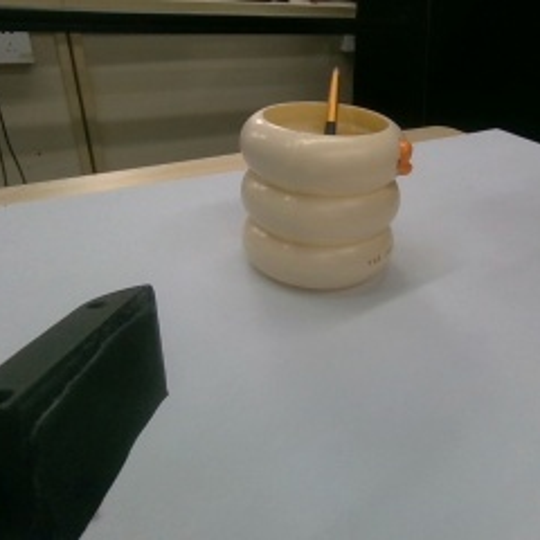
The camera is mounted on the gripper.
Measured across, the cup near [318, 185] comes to 4 inches.
